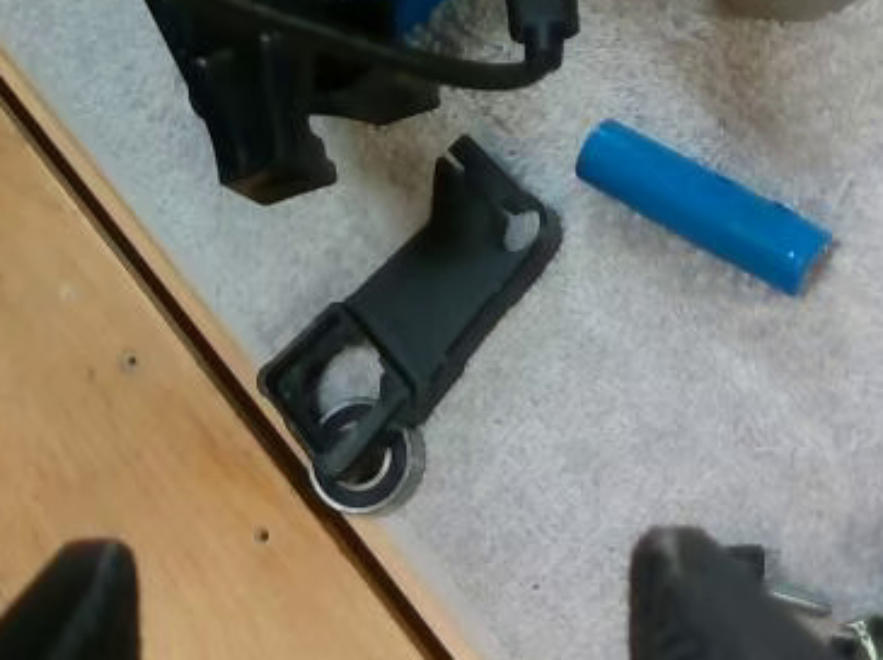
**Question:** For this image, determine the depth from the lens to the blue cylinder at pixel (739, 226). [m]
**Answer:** 0.363 m

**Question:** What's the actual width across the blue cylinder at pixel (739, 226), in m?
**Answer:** 0.018 m

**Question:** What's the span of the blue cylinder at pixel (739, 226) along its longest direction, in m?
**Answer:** 0.064 m

